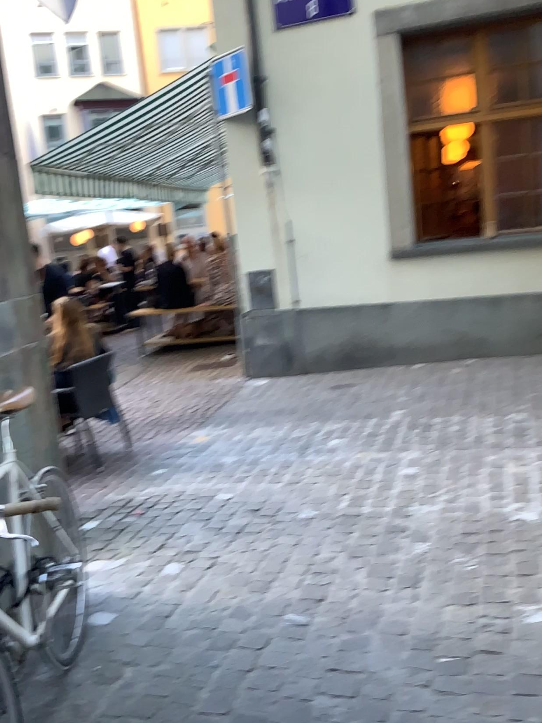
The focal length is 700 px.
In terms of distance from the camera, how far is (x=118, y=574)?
3091 mm

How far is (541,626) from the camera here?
7.69ft

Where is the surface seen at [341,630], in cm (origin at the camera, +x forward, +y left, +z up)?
(247, -24, -93)

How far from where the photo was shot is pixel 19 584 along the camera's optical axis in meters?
2.18

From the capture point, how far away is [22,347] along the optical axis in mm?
2626

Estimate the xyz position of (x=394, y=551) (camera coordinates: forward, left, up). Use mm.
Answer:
(3020, -523, -806)

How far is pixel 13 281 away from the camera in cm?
256

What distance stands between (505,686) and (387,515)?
1.35 meters

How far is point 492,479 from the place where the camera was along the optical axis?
3.68 metres

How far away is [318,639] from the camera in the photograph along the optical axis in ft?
7.96

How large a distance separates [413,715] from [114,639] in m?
1.10

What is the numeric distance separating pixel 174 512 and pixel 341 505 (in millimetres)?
926

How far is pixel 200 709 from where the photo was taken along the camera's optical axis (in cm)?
208

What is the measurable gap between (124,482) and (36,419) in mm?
1989

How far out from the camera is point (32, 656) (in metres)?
2.43

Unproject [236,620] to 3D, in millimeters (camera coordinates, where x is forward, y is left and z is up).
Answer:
(2602, 127, -947)
